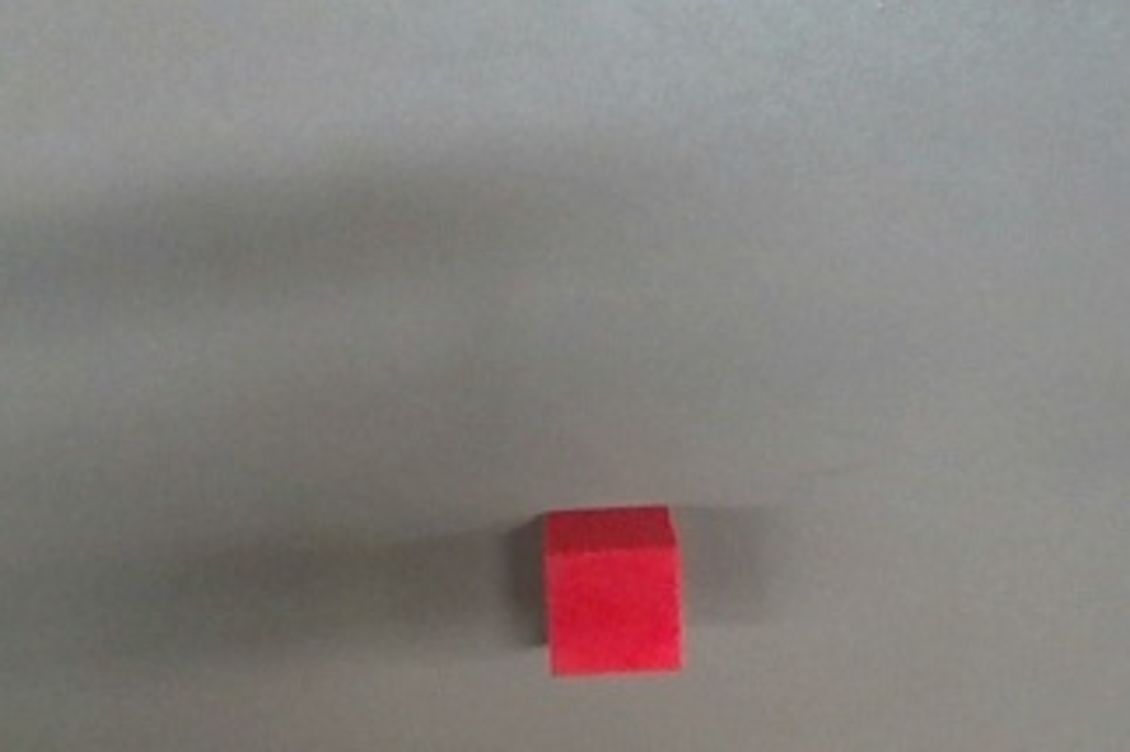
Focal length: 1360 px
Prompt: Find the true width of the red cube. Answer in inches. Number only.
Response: 1.4

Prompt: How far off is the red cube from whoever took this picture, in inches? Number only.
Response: 13.8

